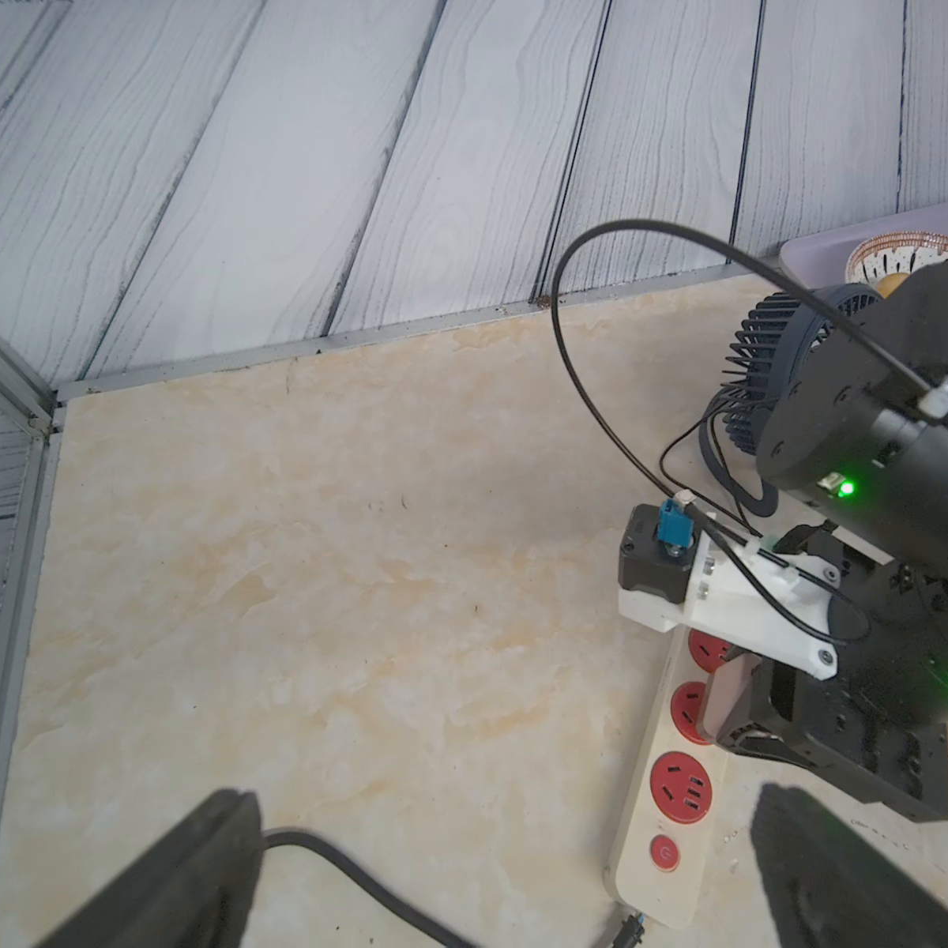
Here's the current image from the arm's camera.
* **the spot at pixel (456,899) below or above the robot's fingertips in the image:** below
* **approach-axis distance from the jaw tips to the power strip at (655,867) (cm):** 12
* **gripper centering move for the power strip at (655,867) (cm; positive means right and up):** (+9, -22)
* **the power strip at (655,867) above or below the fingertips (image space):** below
